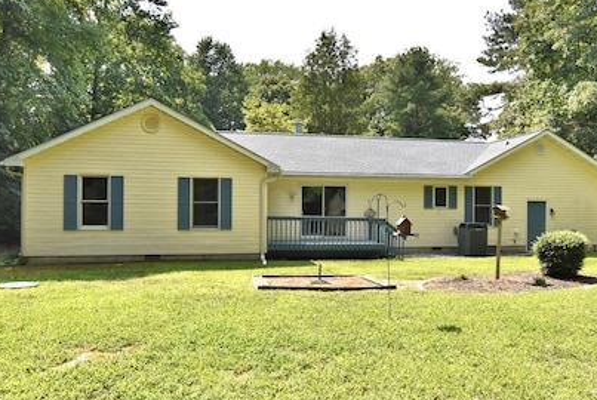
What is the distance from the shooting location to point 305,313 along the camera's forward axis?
6354mm

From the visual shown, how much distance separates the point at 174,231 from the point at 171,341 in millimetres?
7945

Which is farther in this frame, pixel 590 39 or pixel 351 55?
pixel 351 55

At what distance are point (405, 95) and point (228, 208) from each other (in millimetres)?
24100

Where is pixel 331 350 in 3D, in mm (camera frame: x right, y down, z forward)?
(350, 1558, 4768)

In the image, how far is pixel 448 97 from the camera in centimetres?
3370

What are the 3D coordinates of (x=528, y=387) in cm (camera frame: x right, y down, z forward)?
(194, 159, 371)

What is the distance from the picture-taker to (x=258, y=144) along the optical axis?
670 inches

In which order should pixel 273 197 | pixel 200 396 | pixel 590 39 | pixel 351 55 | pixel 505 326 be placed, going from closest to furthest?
1. pixel 200 396
2. pixel 505 326
3. pixel 273 197
4. pixel 590 39
5. pixel 351 55

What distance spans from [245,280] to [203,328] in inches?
142

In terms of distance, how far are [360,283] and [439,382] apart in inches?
188

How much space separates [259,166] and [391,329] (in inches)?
328

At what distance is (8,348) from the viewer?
16.6ft

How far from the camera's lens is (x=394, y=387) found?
3.82m

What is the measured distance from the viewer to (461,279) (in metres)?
8.76

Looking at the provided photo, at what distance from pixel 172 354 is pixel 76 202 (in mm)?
9018

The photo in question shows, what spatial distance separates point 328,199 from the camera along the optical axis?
15.3m

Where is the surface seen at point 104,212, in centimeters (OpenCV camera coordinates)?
(-499, 34, 1269)

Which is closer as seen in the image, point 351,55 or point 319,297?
point 319,297

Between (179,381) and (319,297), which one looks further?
(319,297)

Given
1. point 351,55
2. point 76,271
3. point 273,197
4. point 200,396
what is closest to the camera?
point 200,396

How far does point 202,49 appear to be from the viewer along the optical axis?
50.0 m

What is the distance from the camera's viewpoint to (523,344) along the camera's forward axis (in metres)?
4.82
